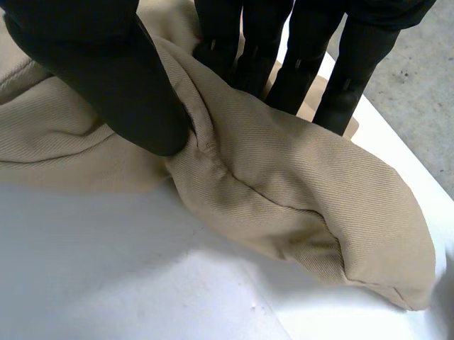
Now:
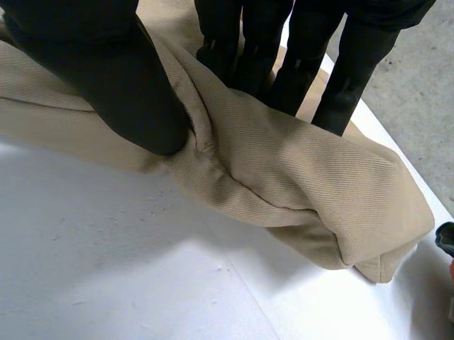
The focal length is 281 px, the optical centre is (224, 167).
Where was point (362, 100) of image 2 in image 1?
[377, 111]
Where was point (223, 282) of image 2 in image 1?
[258, 321]
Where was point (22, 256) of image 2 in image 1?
[69, 309]
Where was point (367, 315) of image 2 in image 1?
out of view
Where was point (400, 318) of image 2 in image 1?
out of view
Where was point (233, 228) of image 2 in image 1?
[263, 263]
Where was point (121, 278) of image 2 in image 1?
[161, 326]
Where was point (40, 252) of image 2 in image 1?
[85, 304]
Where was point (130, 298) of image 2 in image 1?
out of view
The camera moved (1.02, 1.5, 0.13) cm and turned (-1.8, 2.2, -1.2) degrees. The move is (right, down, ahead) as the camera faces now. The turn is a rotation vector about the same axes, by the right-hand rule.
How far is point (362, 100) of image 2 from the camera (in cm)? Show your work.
Same point in image 1: (377, 111)
Lens distortion: small
Without the rotation = (377, 111) rotated by (1.8, -2.2, 1.2) degrees = (365, 106)
Shift in y = 106 − 100 = 6 px, too small to triangulate
Depth ≈ 58.0 cm
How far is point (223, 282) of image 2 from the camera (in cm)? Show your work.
Same point in image 1: (258, 321)
Lens distortion: small
Without the rotation = (258, 321) rotated by (1.8, -2.2, 1.2) degrees = (244, 310)
Shift in y = 310 − 282 = 28 px
Pixels from centre = 310 − 167 = 143 px
Depth = (focal length × move down − pixels from centre × move ahead) / shift = (281 × 1.5 − 143 × 0.13) / 28 = (421.5 − 18.59) / 28 = 402.91 / 28 = 14.4 cm
